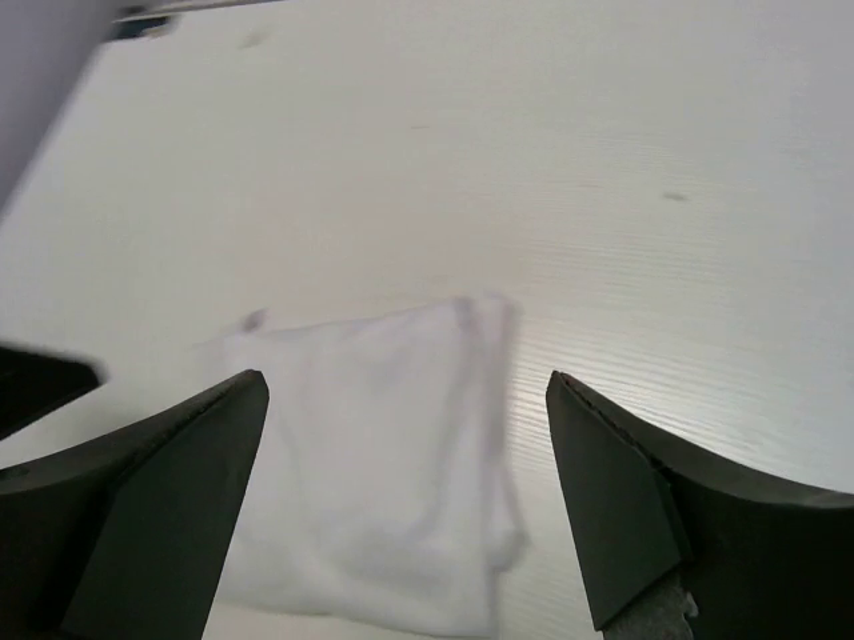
how much do we shift the wrist sideways to center the fingers on the cloth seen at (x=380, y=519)
I need it in cm. No need to be exact.
Answer: left by 2 centimetres
how far do the fingers have to go forward to get to the cloth
I need it in cm. No need to be exact.
Answer: ~3 centimetres
